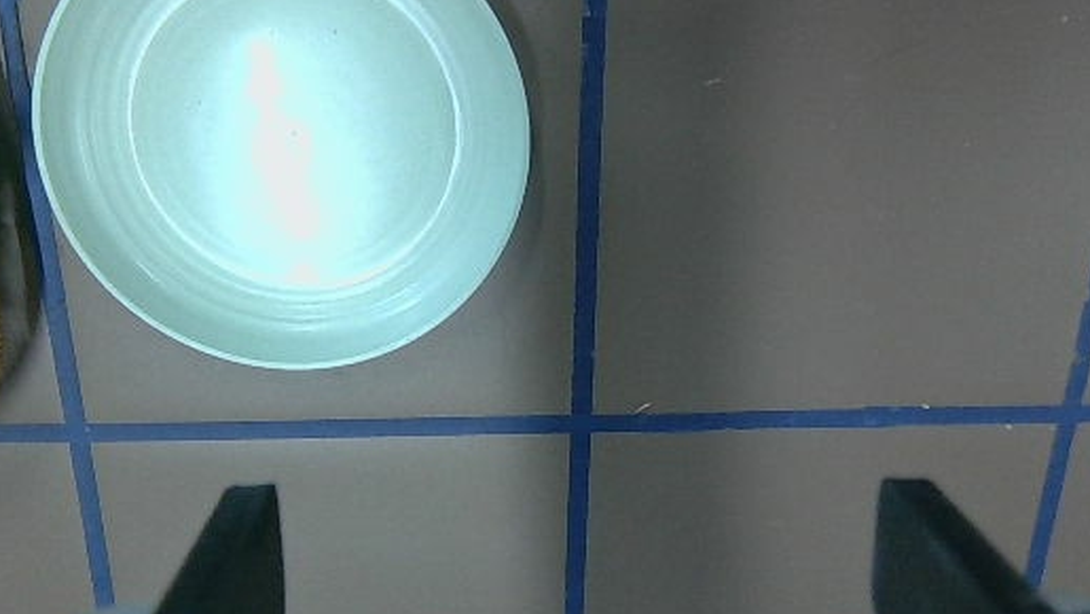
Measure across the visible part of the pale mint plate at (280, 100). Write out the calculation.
Actual span ≈ 19.7 cm
Opposite edges: (34, 125), (528, 125)
Span in pixels = 528 - 34 = 494 px
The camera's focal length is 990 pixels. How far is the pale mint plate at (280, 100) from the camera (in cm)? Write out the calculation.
Depth = focal length * actual span / span in pixels = 990 * 19.7 / 494 = 39.5 cm
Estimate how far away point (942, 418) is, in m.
0.481
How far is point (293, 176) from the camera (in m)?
0.421
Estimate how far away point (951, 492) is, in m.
0.496
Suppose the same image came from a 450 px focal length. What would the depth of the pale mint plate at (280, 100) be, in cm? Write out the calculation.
Depth = focal length * actual span / span in pixels = 450 * 19.7 / 494 = 17.9 cm
